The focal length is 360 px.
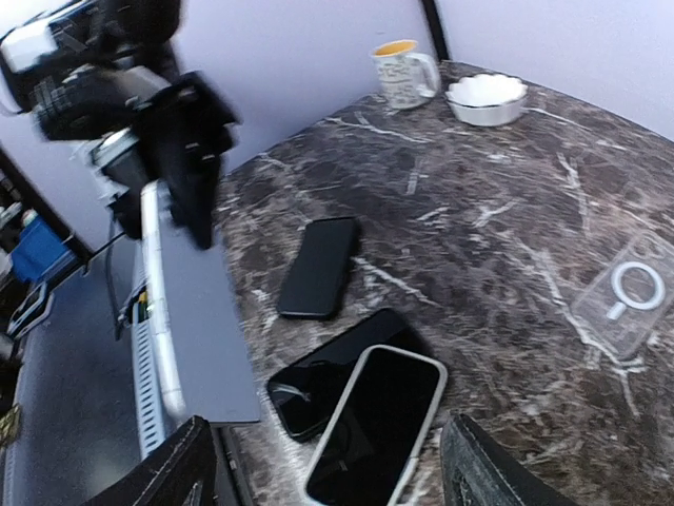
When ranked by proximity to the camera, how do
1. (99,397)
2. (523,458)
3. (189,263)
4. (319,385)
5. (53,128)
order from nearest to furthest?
(53,128)
(189,263)
(523,458)
(319,385)
(99,397)

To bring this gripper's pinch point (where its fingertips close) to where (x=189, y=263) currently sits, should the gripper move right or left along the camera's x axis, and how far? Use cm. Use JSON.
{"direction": "left", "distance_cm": 7.8}

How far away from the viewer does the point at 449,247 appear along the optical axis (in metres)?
0.389

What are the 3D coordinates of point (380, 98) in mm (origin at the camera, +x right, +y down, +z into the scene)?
(115, -333, 722)

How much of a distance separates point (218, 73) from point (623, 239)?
2.416 feet

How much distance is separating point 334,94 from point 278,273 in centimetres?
50.9

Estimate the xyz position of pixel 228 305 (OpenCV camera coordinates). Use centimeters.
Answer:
(-6.0, 3.1, 21.2)

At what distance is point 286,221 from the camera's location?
0.531 metres

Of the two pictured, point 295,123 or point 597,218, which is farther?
point 295,123

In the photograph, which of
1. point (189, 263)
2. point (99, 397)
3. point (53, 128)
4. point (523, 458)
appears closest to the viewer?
point (53, 128)

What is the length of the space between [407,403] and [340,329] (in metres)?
0.118

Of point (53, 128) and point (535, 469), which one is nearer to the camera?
point (53, 128)

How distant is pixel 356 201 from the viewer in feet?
1.657

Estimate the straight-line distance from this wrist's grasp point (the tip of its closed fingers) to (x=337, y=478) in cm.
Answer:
19.9

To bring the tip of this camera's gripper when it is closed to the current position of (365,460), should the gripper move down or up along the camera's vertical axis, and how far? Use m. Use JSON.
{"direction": "down", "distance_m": 0.110}

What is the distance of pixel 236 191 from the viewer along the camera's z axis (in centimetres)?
66.3

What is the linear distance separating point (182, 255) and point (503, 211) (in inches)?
14.12

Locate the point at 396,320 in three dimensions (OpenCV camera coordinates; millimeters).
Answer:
(67, 64, 340)

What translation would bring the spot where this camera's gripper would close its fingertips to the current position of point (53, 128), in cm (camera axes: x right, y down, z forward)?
(-13.4, -11.3, 3.9)

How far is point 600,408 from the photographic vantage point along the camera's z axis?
215 millimetres

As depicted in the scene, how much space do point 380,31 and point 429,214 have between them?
1.838ft

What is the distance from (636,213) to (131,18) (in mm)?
521

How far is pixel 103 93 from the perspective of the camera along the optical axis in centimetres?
14.4

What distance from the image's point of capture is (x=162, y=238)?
17.9cm

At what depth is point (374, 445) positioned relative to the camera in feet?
0.845

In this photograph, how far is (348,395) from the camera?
0.290 metres

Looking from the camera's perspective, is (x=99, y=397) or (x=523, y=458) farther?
(x=99, y=397)
